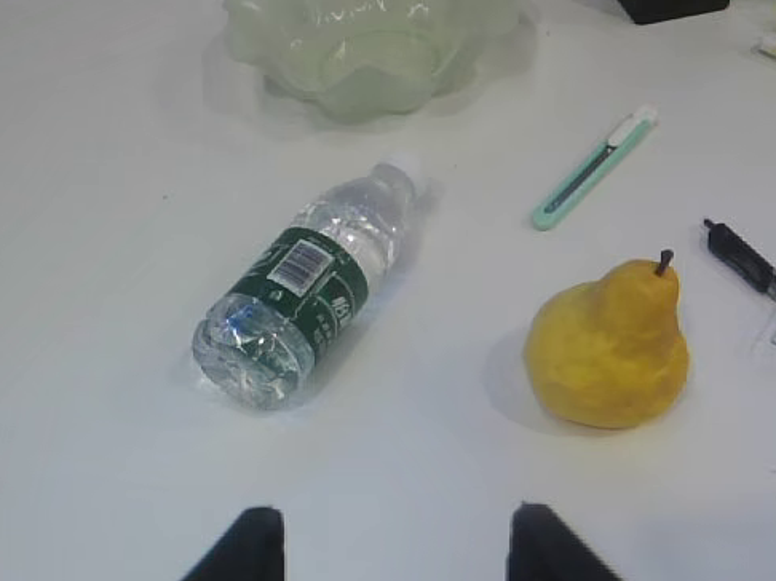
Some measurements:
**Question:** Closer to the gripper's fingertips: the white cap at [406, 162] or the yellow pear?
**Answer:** The yellow pear.

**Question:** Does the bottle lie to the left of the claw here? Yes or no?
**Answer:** Yes.

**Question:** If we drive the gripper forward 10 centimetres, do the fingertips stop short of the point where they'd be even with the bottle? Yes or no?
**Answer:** Yes.

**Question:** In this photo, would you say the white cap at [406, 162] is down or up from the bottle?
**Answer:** Up.

